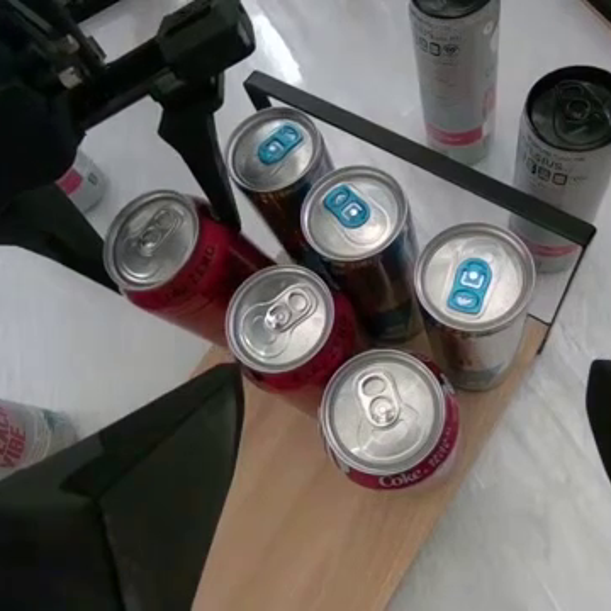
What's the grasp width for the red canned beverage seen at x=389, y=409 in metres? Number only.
0.061
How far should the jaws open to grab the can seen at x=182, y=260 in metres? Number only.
0.067
